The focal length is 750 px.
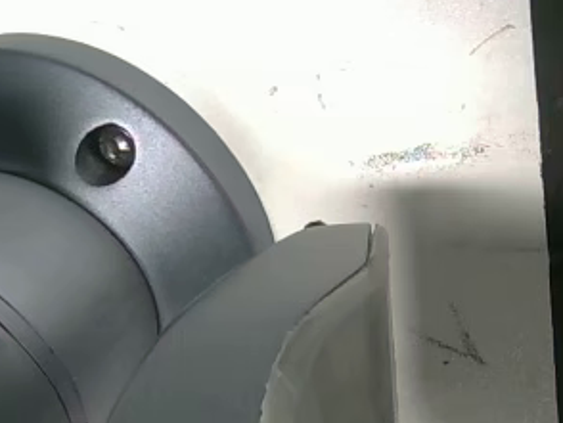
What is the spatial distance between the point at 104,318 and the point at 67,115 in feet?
0.141

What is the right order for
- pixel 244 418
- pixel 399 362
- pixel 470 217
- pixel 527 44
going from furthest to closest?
pixel 399 362 > pixel 470 217 > pixel 527 44 > pixel 244 418

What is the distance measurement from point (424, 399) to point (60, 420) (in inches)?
3.64

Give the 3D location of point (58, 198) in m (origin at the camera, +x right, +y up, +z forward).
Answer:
(-0.047, 0.002, 0.167)

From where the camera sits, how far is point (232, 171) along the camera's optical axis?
0.172 metres

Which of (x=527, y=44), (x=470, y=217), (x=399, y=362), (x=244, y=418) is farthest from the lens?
(x=399, y=362)

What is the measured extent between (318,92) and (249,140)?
2.1 centimetres

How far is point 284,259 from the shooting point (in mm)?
108

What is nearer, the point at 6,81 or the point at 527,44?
the point at 527,44

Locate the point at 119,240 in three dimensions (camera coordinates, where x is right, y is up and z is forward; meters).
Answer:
(-0.035, -0.007, 0.169)

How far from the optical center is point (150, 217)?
0.168m

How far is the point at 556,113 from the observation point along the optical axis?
143mm

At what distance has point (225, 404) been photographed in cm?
8.1

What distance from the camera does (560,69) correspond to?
0.139 metres

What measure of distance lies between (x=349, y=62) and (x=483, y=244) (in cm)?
4.9

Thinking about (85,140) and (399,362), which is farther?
(399,362)

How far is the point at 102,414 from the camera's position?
0.158 metres

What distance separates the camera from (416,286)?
0.175 meters

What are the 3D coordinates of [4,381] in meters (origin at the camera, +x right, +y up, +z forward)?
(-0.048, -0.030, 0.134)

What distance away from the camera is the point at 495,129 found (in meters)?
0.149

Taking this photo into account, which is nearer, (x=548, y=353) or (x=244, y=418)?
(x=244, y=418)

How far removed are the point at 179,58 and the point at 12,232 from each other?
50 mm

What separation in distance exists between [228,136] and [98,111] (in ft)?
0.090
